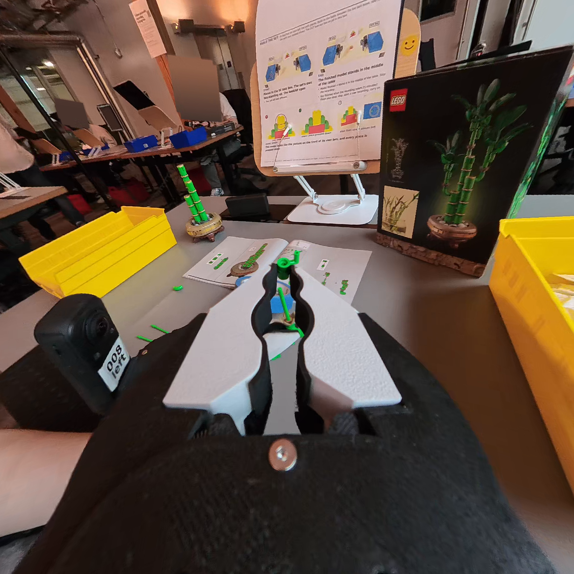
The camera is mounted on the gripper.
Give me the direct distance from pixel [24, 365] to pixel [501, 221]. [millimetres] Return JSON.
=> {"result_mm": 763}
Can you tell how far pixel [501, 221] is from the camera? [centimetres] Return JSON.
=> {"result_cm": 30.7}
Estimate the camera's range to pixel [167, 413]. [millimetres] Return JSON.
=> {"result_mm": 62}
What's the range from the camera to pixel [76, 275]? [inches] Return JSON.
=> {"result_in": 19.7}
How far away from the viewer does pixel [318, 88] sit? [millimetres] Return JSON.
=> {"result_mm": 471}
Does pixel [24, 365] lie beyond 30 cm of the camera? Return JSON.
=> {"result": true}
